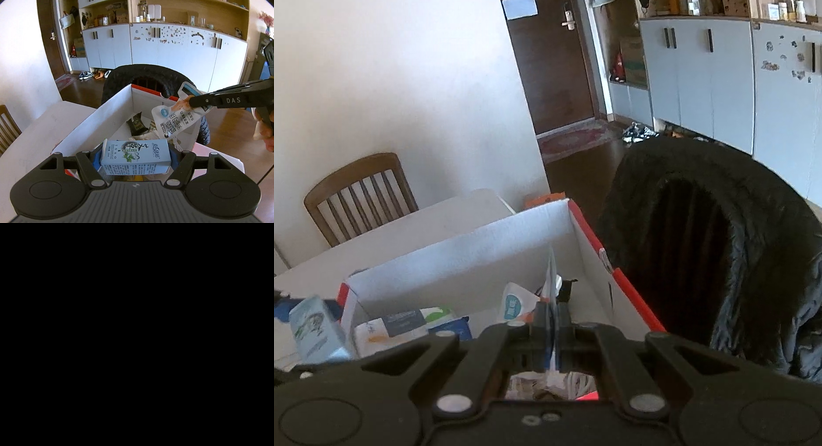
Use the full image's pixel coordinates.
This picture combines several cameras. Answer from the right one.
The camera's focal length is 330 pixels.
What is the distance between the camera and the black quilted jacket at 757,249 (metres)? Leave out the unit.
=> 0.403
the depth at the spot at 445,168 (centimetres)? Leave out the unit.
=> 128.5
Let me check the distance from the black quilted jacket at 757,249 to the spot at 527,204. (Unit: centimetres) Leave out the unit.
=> 110.8
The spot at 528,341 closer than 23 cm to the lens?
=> yes
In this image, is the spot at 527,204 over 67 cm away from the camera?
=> yes
